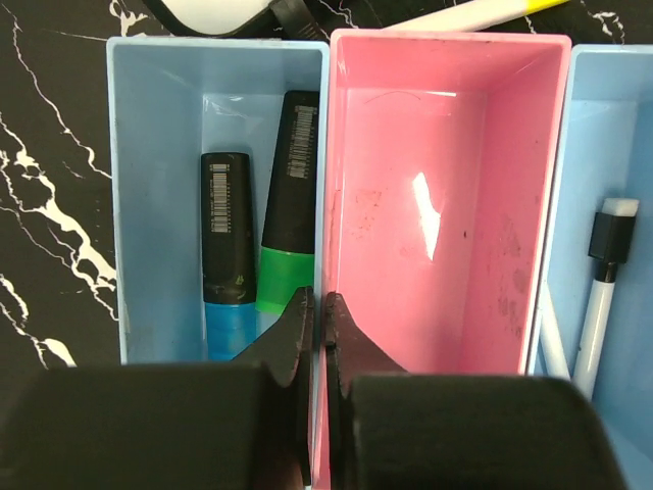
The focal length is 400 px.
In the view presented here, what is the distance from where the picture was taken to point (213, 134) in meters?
0.197

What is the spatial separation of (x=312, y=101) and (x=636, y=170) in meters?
0.156

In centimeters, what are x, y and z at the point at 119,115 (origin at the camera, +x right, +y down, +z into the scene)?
(-7.5, -4.8, 14.2)

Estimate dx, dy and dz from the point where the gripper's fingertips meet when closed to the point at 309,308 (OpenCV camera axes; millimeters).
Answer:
(-4, -1, -25)

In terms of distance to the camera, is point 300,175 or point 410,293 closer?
point 300,175

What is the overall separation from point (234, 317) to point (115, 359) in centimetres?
8.6

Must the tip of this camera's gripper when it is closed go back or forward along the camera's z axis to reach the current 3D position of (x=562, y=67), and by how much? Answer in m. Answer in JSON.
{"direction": "back", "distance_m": 0.025}

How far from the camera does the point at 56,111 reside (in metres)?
0.204

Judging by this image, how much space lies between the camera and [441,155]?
0.608ft

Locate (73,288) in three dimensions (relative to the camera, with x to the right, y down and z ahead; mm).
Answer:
(-142, 22, 220)

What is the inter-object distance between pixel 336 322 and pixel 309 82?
10.7cm

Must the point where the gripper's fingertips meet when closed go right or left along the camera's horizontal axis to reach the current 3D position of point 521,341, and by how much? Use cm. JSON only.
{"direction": "right", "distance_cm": 7.3}

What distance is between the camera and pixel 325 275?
0.463 ft

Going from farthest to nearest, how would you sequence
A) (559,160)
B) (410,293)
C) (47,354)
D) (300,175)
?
(47,354) > (410,293) > (300,175) > (559,160)

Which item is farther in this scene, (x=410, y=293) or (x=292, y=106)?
(x=410, y=293)

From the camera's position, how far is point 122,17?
0.194 metres

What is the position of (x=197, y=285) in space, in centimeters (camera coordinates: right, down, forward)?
(-6.7, 1.9, 20.3)

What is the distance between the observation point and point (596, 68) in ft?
0.470

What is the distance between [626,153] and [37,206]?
30.4cm

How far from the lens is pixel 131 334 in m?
0.161

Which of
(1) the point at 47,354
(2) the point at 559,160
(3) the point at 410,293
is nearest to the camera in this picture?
(2) the point at 559,160

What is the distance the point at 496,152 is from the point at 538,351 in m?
0.112

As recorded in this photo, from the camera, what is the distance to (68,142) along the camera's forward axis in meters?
0.206

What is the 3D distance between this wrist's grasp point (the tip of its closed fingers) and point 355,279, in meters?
0.052

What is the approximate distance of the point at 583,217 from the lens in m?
0.197

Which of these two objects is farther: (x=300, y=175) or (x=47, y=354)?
(x=47, y=354)

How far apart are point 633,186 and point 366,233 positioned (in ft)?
0.424
